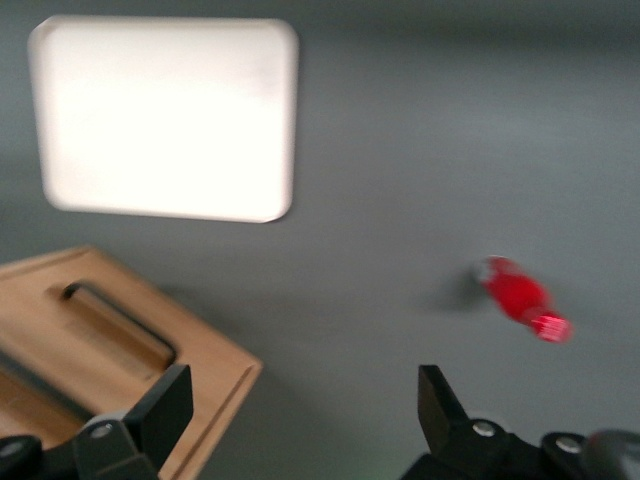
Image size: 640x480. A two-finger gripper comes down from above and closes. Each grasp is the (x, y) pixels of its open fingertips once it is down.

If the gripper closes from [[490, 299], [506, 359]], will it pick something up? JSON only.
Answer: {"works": false, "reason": "misses"}

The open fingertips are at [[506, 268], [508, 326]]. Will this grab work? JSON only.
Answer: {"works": false, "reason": "misses"}

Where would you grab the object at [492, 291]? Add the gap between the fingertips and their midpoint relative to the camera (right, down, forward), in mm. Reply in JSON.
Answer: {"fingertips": [[534, 351], [561, 287]], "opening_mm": 74, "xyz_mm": [234, 83, 401]}

